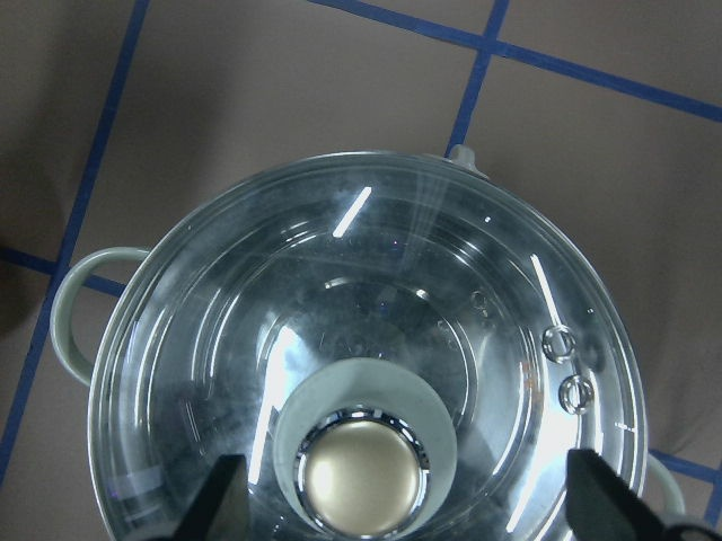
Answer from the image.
what depth is point (613, 428) at
Reply in plain English.
Answer:
Depth: 0.223 m.
what depth is point (566, 144) at
Reply in plain English.
Answer:
Depth: 0.359 m.
what depth is point (419, 522) at
Reply in plain English.
Answer:
Depth: 0.168 m.
